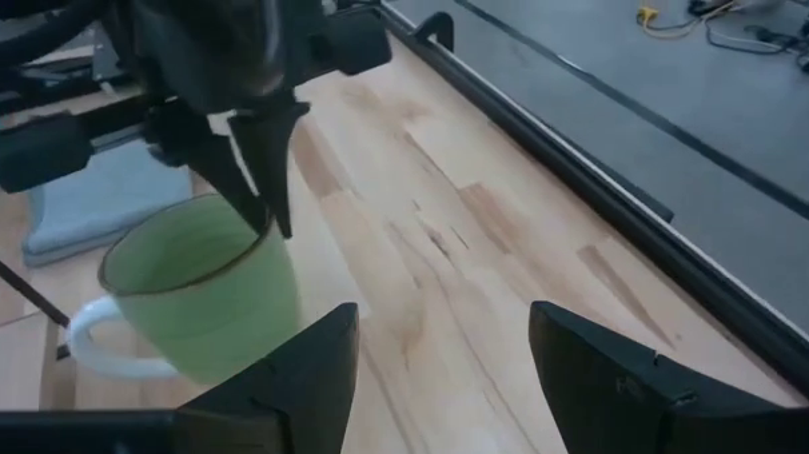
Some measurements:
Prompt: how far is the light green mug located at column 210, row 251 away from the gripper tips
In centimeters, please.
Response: 19.4

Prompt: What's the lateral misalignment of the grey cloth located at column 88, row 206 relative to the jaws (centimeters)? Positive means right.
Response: -31.8

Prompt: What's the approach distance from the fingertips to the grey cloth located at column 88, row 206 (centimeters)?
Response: 30.9

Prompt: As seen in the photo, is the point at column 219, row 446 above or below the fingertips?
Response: below

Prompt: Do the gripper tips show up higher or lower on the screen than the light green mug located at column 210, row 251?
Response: lower

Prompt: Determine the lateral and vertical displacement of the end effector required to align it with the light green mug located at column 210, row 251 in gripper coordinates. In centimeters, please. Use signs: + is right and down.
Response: (-12.5, 3.9)

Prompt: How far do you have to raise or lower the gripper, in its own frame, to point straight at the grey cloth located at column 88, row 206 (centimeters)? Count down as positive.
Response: 5.8

